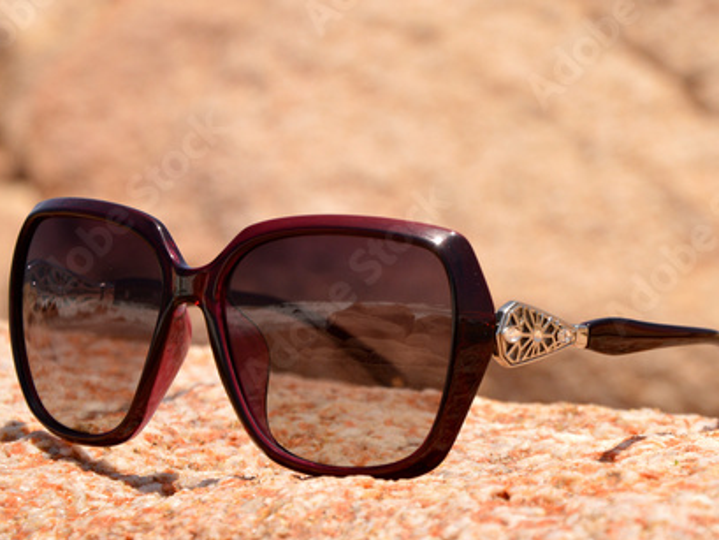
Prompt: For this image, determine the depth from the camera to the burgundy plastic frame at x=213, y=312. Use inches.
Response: 12.4 in

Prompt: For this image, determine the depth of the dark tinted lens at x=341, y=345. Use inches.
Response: 12.2 in

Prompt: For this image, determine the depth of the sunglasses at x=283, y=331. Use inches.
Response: 12.5 in

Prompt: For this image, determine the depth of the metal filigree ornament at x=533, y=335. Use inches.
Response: 11.5 in

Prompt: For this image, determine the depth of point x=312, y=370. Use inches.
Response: 12.4 in

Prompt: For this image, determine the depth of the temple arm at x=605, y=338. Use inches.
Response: 12.1 in

